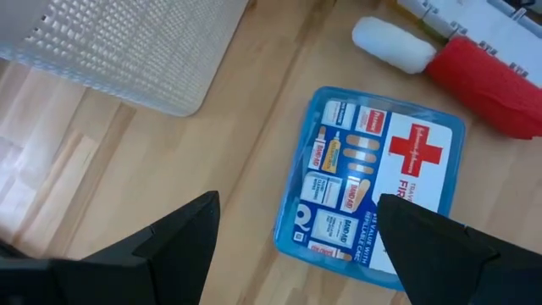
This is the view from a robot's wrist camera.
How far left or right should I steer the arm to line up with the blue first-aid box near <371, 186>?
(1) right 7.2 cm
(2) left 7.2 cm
1
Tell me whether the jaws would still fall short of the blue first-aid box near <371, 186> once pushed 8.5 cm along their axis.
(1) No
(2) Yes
2
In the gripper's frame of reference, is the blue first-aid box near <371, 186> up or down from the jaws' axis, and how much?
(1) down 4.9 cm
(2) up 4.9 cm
1
